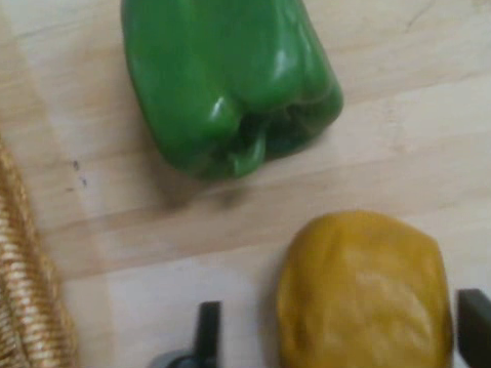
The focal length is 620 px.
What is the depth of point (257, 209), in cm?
25.5
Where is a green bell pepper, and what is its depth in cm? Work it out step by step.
Position in the image: (226, 66)
Edge pixels: (137, 95), (310, 20)
Span in the image = √((310 - 137)² + (95 - 20)²) = 189 px
Real span ≈ 6.2 cm
Depth = focal length × real span / span in the image = 620 × 6.2 / 189 = 20.3 cm
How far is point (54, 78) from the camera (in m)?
0.277
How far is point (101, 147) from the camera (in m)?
0.270
